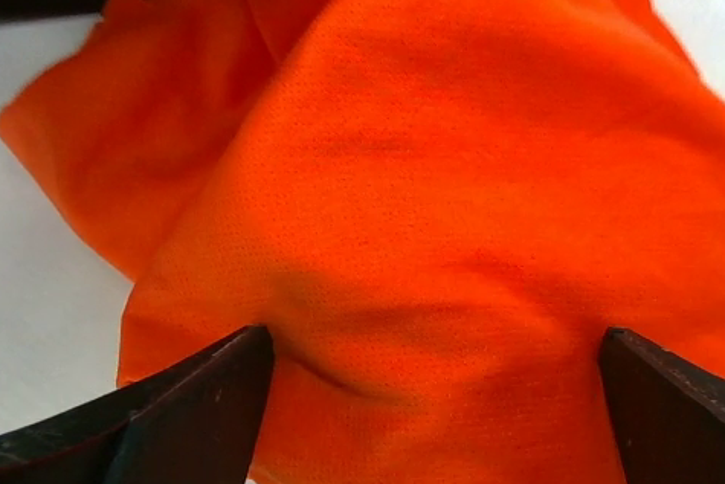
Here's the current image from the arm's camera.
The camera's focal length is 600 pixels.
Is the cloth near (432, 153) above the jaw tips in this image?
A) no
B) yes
B
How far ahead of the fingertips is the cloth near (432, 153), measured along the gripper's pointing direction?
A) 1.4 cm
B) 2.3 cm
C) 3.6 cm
C
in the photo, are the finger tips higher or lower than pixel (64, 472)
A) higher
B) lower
A
